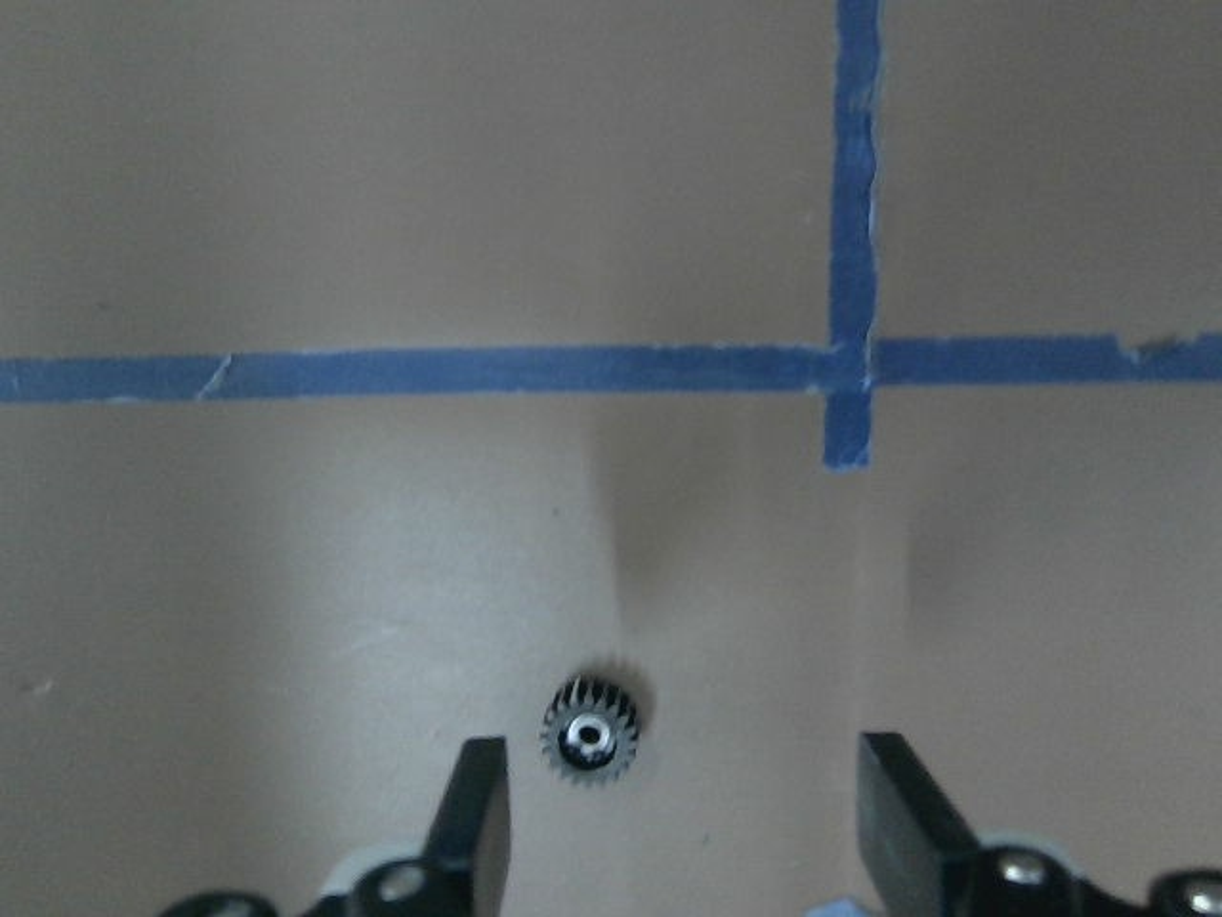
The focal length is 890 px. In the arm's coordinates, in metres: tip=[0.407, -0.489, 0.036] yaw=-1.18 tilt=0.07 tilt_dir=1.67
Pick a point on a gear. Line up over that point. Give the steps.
Gear: pixel (592, 730)
Spot straight below the gripper: (680, 695)
Offset right in the image ≈ -0.021 m
Offset up in the image ≈ -0.008 m
Image right, in the arm's axes = (cos(yaw), sin(yaw)) = (cos(-1.18), sin(-1.18)) = (0.381, -0.925)
Image up, in the arm's axes = (-sin(yaw), cos(yaw)) = (0.925, 0.381)
Move = offset right × image right + offset up × image up = -0.021 × (0.381, -0.925) + (-0.008) × (0.925, 0.381) = (-0.015, 0.016) m
Goal = tip + move = (0.407, -0.489) + (-0.015, 0.016) = (0.392, -0.473) m
Length of the move = √((-0.015)² + 0.016²) = 0.022 m
Lined up before moving (within 0.02 m)? 0.022 ≥ 0.02, so no
